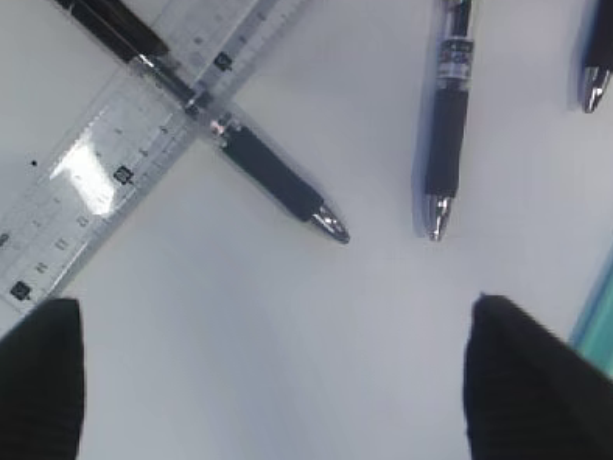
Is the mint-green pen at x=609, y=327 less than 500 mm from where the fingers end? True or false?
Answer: True
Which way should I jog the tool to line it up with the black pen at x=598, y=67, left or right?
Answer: Right!
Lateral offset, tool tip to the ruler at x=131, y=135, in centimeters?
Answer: My estimate is 4.7 cm left.
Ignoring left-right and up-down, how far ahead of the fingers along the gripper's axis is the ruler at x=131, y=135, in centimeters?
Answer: Roughly 13.9 cm.
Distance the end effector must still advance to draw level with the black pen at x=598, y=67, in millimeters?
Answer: 175 mm forward.
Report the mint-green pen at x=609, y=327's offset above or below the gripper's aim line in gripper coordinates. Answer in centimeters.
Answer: You'd move 8.6 cm down.
